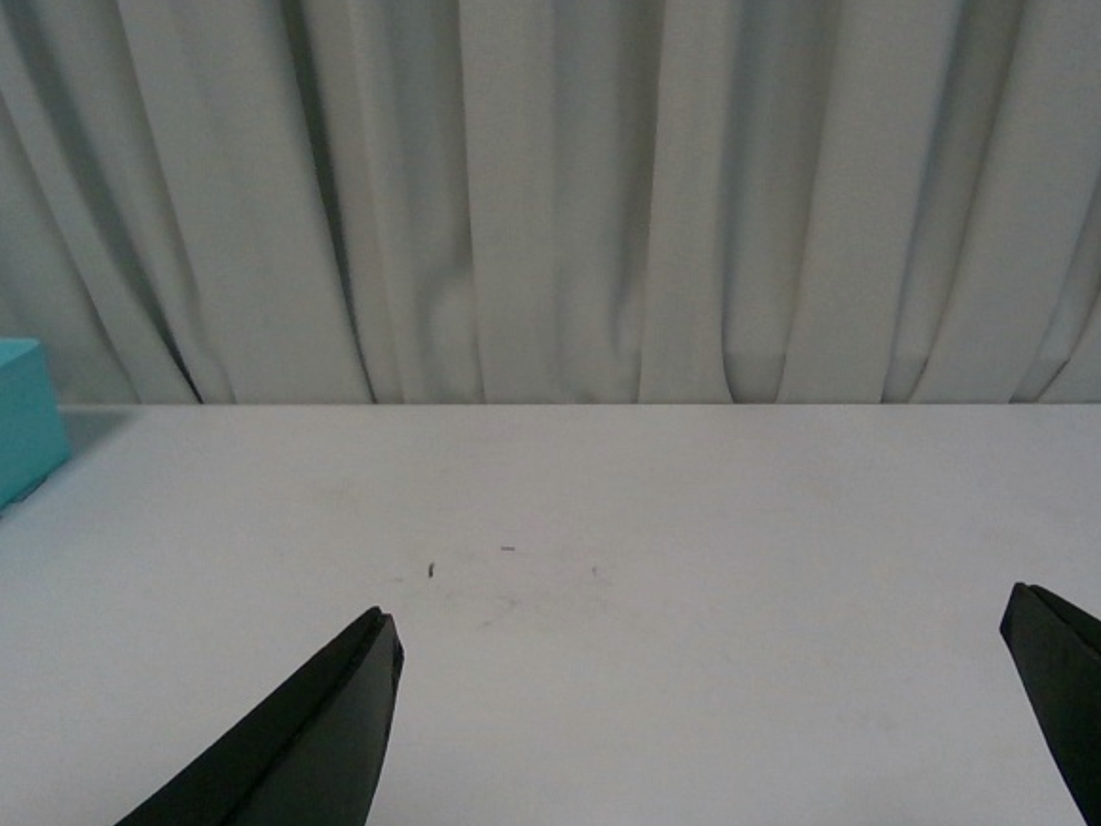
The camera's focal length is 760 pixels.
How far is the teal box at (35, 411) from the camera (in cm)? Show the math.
True size ~ 11.4 cm
Edge pixels: (35, 340), (35, 487)
Size in the image = 487 - 340 = 147 px
Depth = focal length * true size / size in the image = 760 * 11.4 / 147 = 58.9 cm
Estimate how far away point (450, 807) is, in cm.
35.3
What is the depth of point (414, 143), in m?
0.549
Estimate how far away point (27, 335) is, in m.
0.634
